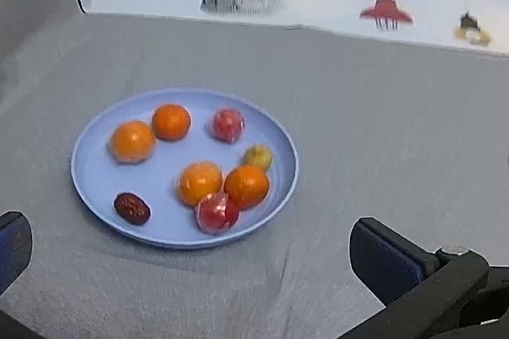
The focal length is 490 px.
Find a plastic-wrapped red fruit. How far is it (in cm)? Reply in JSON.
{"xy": [216, 213], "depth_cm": 37.2}
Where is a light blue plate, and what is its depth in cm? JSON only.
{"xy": [171, 227], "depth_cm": 38.7}
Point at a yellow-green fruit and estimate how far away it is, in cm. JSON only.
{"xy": [260, 156], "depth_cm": 42.9}
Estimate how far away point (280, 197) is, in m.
0.394
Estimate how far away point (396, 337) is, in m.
0.061
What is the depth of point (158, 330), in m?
0.316
